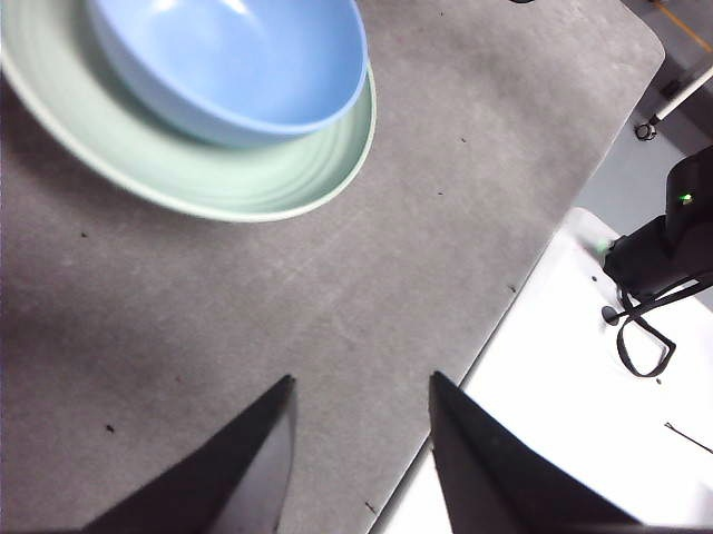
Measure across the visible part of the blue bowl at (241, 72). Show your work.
Physical span ≈ 14.3 cm
Edges: (118, 72), (364, 72)
Apparent span = 364 - 118 = 246 px
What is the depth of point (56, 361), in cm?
28.2
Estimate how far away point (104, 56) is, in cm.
29.7
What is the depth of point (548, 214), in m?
0.506
